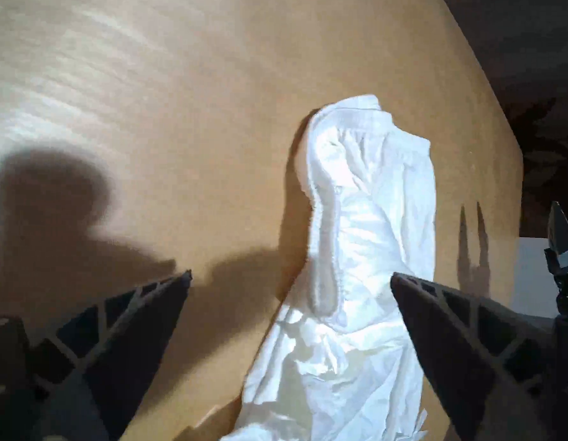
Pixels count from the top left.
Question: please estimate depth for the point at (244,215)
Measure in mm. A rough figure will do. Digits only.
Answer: 169

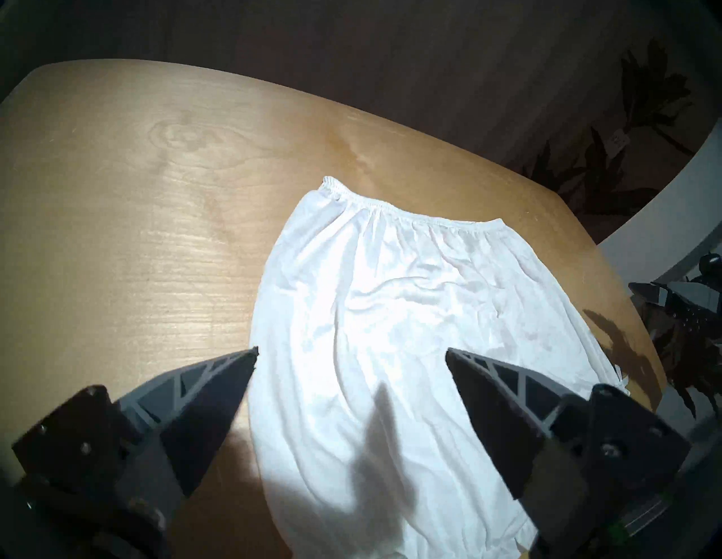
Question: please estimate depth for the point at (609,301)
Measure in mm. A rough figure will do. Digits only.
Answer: 473

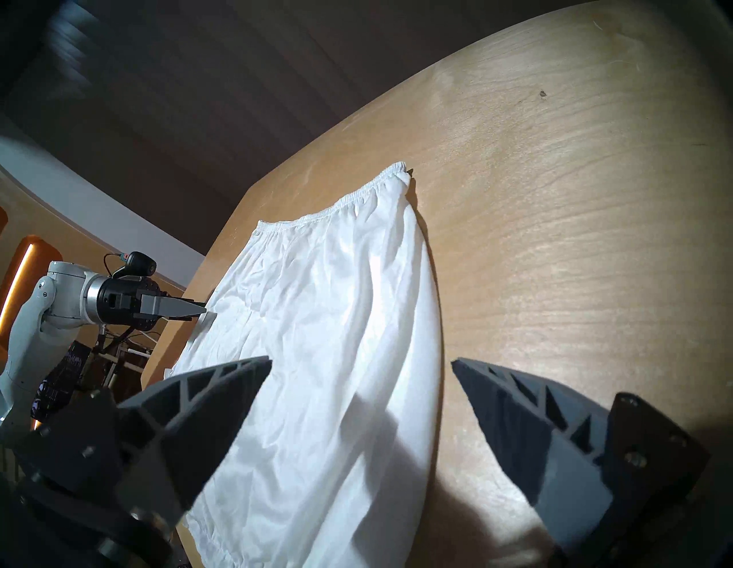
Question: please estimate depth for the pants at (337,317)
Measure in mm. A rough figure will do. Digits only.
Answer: 190

